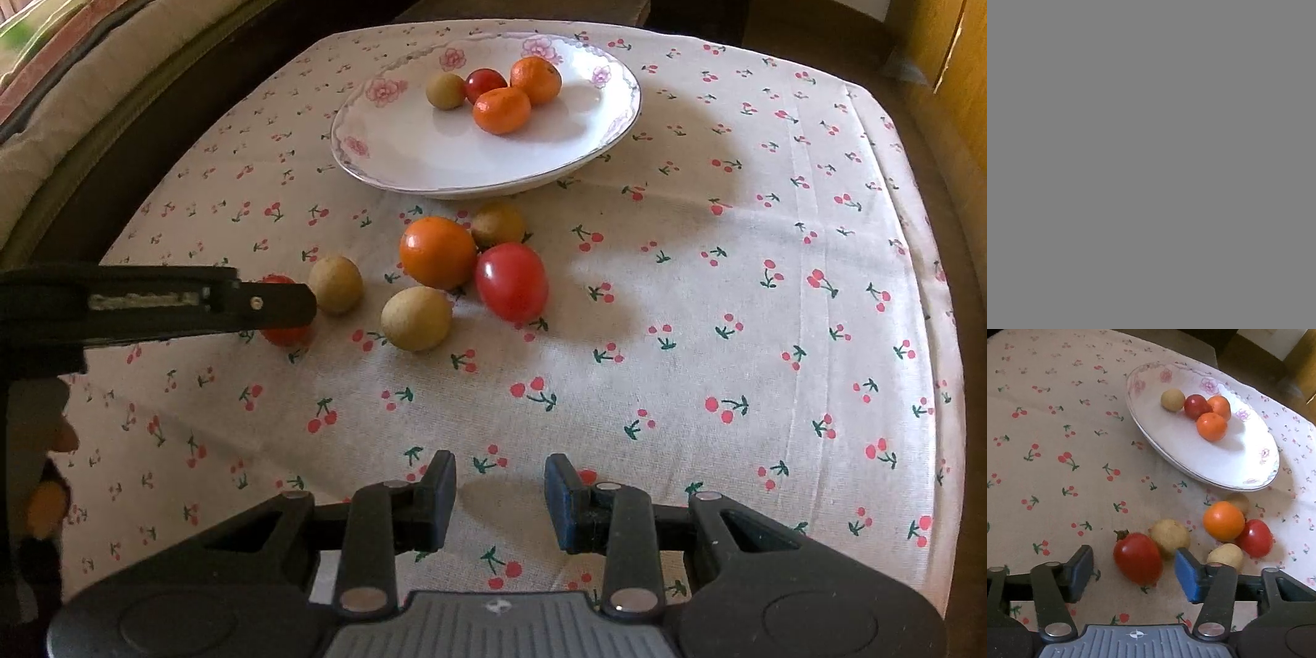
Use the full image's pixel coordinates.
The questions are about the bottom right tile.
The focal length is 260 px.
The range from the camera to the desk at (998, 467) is 6.8 inches.
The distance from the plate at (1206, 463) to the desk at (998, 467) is 7.5 inches.
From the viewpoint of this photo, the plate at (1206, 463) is 10.0 inches away.
